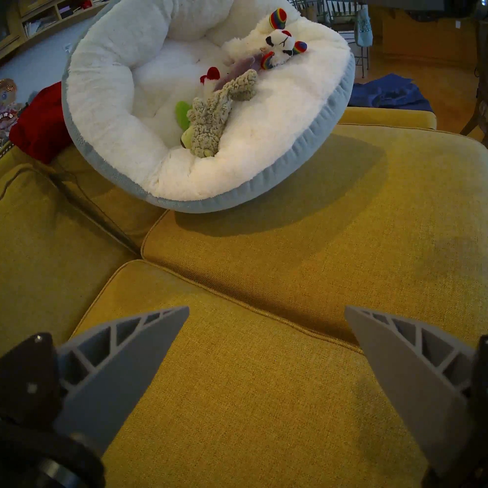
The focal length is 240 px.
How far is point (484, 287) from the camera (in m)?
0.287
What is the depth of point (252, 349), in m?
0.296
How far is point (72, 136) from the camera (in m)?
0.301
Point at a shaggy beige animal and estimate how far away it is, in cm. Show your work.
Location: (216, 115)
Edges: (190, 150), (236, 77)
Size in the image = sqrt((236 - 190)^2 + (150 - 77)^2) = 86 px
True size: about 12.3 cm
Distance from the camera = focal length * true size / size in the image = 240 * 12.3 / 86 = 34.3 cm
